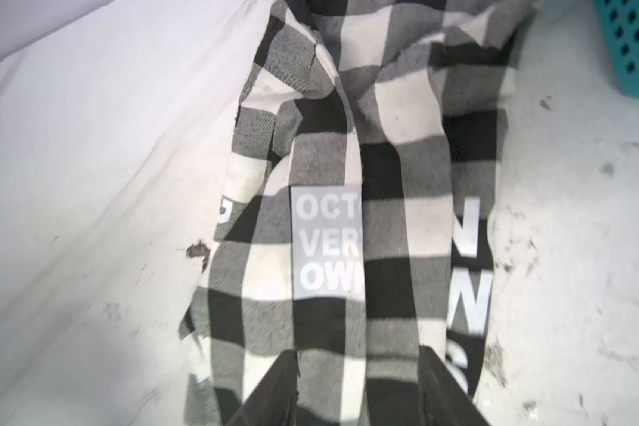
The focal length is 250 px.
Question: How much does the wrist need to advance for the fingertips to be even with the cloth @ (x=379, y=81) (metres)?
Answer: The cloth @ (x=379, y=81): 0.140 metres.

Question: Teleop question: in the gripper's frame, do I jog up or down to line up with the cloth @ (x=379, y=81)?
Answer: For pointing at the cloth @ (x=379, y=81), the required vertical shift in the end effector's frame is up.

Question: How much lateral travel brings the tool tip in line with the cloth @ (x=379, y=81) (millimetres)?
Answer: 20 millimetres to the right to line up with the cloth @ (x=379, y=81).

